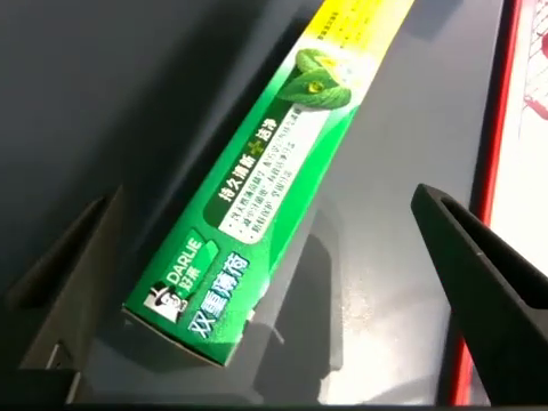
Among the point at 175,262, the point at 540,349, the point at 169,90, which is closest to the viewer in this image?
the point at 540,349

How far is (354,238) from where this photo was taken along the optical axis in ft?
0.565

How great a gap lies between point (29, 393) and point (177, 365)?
8.6cm

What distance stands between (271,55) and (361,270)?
0.394 feet

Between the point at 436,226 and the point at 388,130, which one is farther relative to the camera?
the point at 388,130

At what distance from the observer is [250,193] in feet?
0.396

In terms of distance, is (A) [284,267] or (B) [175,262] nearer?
(B) [175,262]

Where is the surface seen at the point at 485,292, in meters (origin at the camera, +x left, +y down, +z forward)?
(-0.050, 0.021, 0.091)

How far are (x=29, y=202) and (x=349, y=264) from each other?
141mm

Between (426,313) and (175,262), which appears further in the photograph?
(426,313)

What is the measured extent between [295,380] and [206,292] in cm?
6.3

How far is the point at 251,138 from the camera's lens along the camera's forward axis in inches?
5.07

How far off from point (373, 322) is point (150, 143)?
0.128m

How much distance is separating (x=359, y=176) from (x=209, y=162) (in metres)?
0.072

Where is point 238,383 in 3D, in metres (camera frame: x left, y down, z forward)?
(0.014, 0.067, 0.140)

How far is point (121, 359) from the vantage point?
0.135m

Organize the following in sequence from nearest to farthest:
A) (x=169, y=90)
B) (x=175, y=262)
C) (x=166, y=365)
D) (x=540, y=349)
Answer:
(x=540, y=349) → (x=175, y=262) → (x=166, y=365) → (x=169, y=90)

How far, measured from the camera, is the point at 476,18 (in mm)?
250

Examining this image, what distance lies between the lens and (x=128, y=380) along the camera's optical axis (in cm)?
13.4

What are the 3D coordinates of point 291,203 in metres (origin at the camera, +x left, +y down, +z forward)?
(-0.006, 0.000, 0.121)

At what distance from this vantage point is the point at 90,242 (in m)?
0.093

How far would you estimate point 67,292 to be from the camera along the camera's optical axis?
80 mm

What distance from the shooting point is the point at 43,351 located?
0.069 metres
